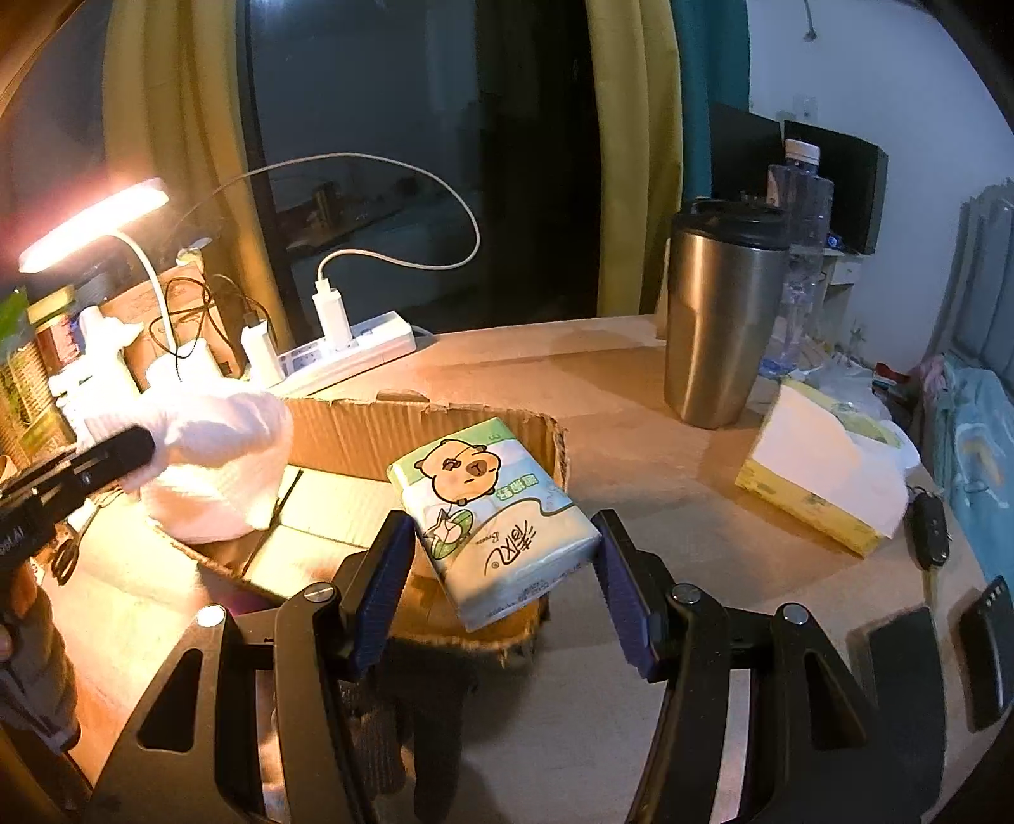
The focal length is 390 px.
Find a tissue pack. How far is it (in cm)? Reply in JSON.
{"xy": [501, 533], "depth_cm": 10.7}
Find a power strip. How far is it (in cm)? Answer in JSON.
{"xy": [381, 338], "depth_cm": 40.0}
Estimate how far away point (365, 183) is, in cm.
61.6
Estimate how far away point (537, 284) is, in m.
0.90
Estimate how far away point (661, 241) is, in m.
0.77
